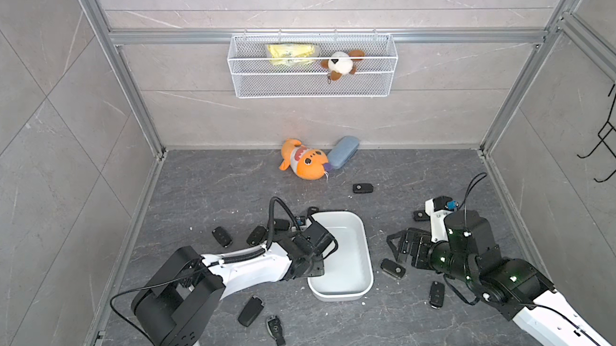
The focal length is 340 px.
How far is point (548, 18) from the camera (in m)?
0.92
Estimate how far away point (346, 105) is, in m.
1.14
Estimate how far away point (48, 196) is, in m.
0.76
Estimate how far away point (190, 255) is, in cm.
49.9
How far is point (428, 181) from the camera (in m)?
1.14
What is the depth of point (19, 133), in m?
0.67
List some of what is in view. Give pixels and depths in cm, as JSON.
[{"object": "large black key front", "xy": [252, 309], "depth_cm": 86.6}, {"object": "blue grey pouch", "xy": [345, 148], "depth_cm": 119.7}, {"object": "brown white plush dog", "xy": [340, 63], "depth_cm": 87.2}, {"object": "orange plush toy", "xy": [306, 163], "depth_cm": 107.4}, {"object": "black silver key front", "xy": [274, 328], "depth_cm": 83.1}, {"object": "yellow item in basket", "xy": [279, 54], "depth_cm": 85.6}]
